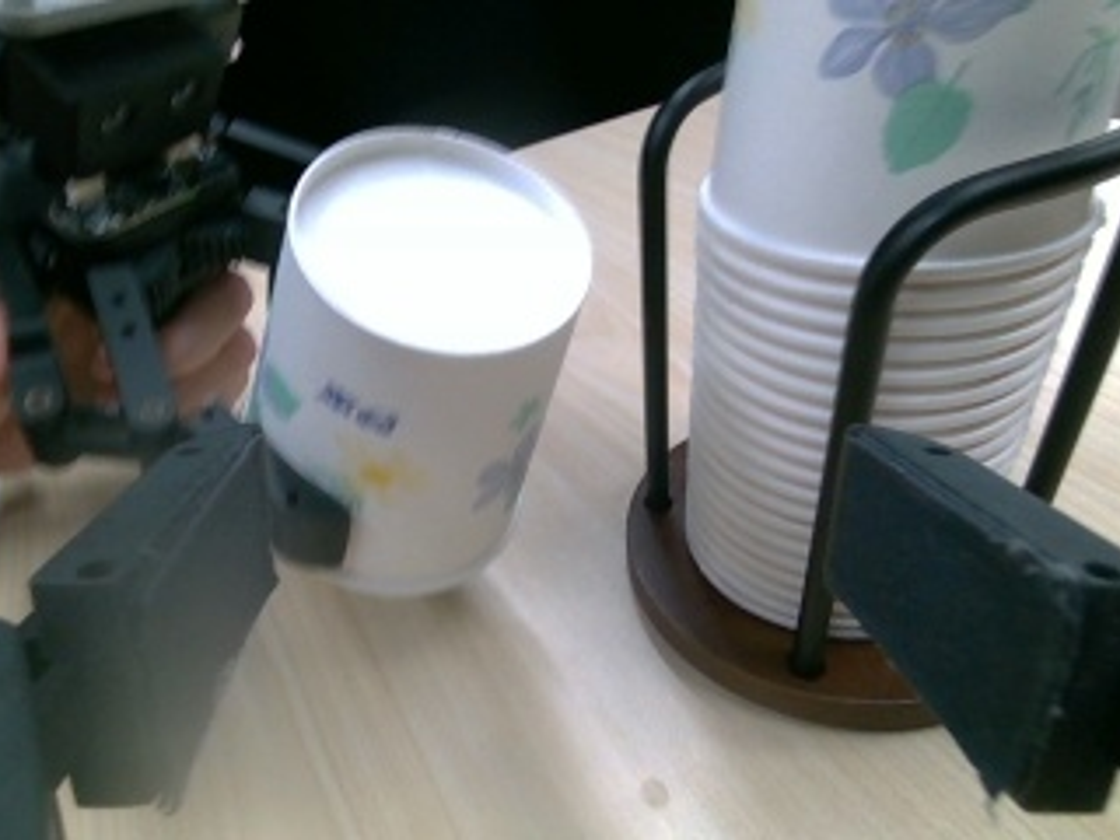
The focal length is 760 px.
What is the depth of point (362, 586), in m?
0.171
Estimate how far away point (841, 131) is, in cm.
12.2
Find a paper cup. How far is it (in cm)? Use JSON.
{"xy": [435, 267], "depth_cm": 13.2}
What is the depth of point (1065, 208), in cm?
12.4
